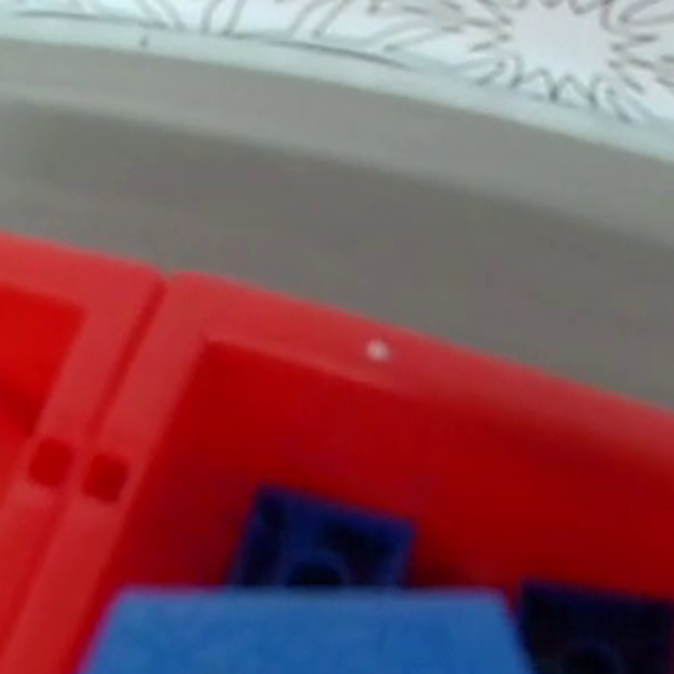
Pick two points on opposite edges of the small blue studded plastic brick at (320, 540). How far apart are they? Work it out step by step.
Physical size ≈ 3.1 cm
Edges: (244, 537), (409, 544)
Apparent size = √((409 − 244)² + (544 − 537)²) = 165 px
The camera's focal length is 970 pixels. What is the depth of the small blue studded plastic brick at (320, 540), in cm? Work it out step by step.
Distance = focal length × physical size ÷ apparent size = 970 × 3.1 ÷ 165 = 18.2 cm
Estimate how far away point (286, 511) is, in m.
0.180
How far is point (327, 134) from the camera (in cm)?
25.3
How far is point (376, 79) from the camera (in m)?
0.274
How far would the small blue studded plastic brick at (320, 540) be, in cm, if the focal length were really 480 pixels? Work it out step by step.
Distance = focal length × physical size ÷ apparent size = 480 × 3.1 ÷ 165 = 9.0 cm
